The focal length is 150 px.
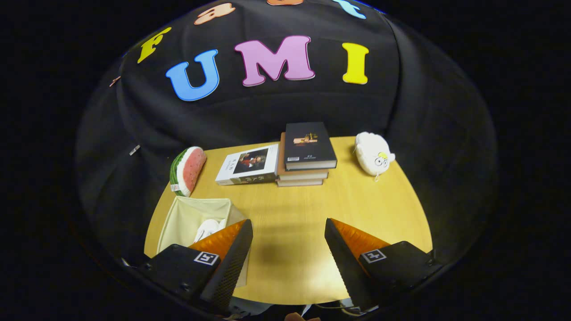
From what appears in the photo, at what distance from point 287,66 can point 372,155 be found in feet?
1.975

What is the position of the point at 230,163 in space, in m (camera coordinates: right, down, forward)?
(-0.252, -0.012, 0.602)

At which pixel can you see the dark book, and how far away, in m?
(309, 145), 0.522 m

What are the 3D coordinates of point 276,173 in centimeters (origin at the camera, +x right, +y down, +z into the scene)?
(-4.2, 2.8, 50.8)

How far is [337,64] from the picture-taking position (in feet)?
1.776

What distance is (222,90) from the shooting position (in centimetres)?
60.8

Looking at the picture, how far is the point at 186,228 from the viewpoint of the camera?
1.094ft

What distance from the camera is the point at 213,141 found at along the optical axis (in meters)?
0.828

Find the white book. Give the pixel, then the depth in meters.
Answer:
(248, 165), 0.559 meters

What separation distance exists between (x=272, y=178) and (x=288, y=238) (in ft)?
0.788

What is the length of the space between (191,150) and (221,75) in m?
0.461

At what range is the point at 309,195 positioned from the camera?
19.24 inches

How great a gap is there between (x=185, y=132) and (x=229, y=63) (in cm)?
55.2

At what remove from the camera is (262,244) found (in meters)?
0.370

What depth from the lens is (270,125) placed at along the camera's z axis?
795mm

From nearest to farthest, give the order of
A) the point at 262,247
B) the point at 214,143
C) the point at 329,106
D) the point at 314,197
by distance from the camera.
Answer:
the point at 262,247 < the point at 314,197 < the point at 329,106 < the point at 214,143

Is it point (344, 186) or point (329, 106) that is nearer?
point (344, 186)

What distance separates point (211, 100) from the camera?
2.101 feet

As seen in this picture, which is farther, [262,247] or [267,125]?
[267,125]
